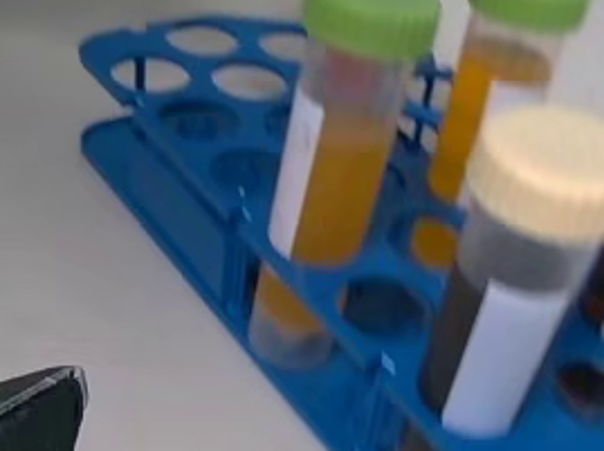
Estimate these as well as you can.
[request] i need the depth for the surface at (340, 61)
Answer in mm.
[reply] It's roughly 223mm from the lens.
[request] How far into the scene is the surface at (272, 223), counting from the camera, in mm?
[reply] Maybe 260mm.
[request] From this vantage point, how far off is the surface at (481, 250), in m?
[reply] 0.187m or so.
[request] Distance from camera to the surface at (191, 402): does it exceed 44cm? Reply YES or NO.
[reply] NO.
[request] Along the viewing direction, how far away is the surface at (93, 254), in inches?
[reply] It's 12.3in away.
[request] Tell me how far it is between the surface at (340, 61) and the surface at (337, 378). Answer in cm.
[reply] Just about 10.1cm.
